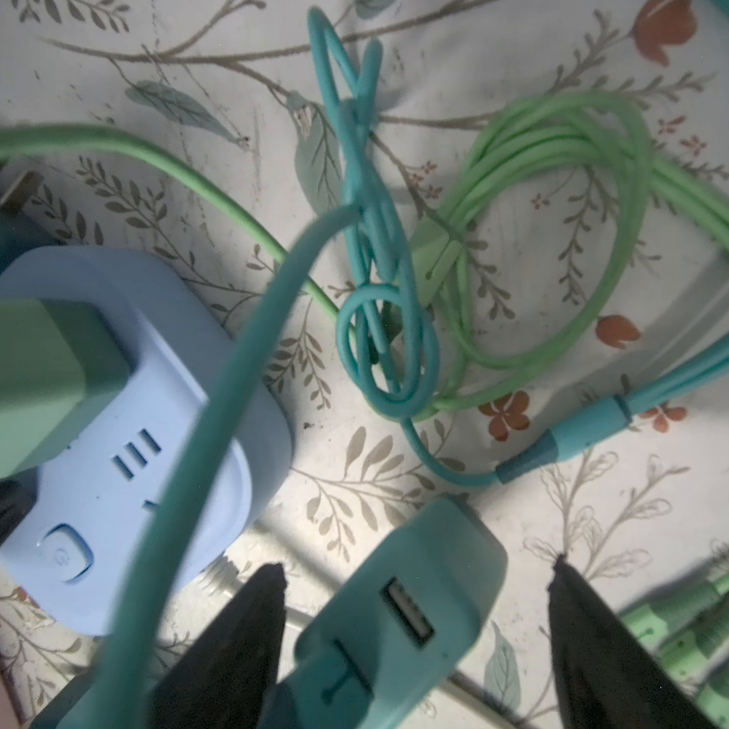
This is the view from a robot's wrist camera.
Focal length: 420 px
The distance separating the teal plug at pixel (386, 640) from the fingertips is 0.5 inches.
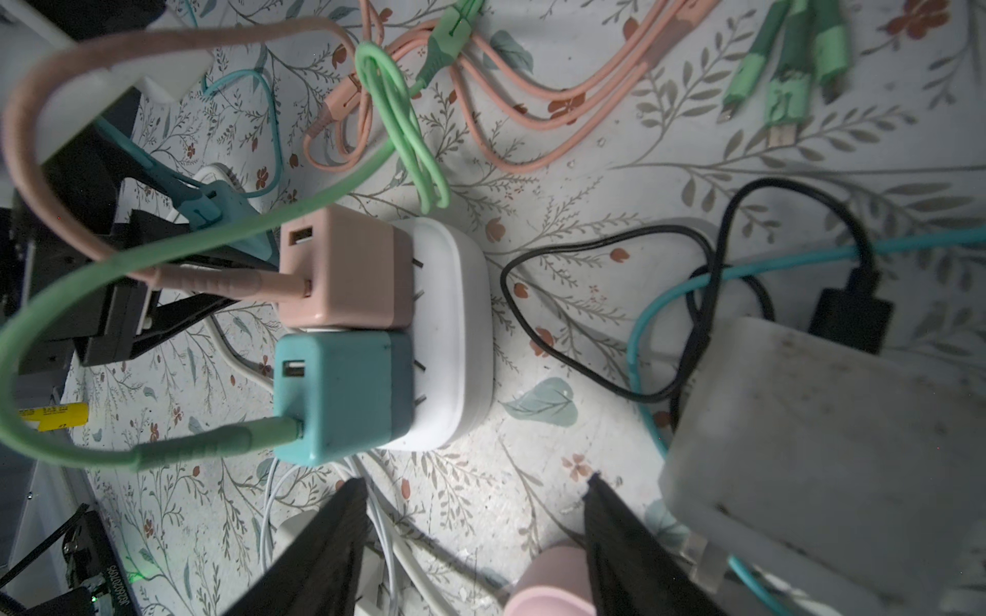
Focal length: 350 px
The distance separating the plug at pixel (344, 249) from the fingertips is 3.3 inches.
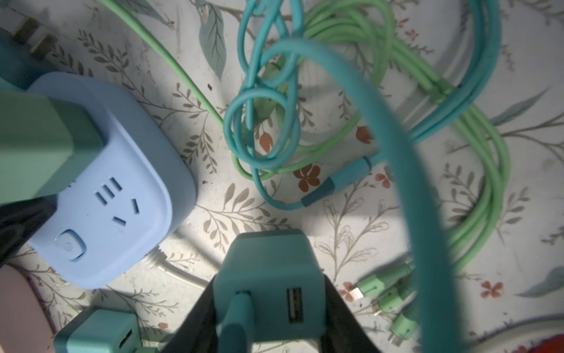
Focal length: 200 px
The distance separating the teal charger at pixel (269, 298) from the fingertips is 1.0 inches.
